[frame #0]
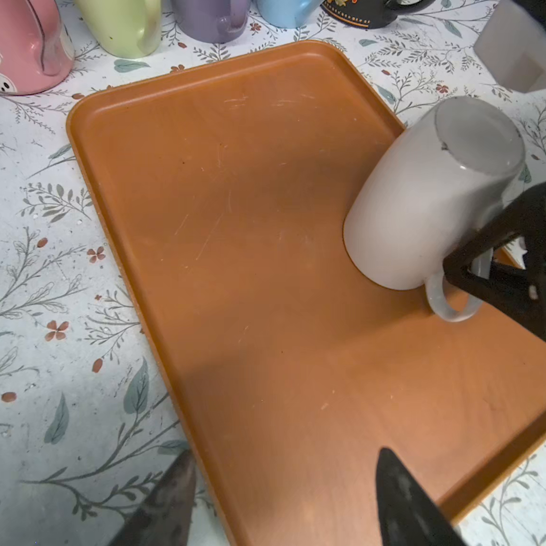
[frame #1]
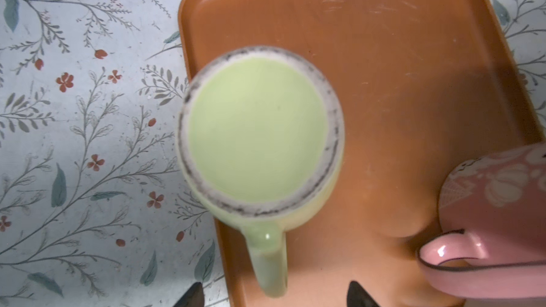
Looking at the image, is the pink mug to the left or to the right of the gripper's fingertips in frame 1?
right

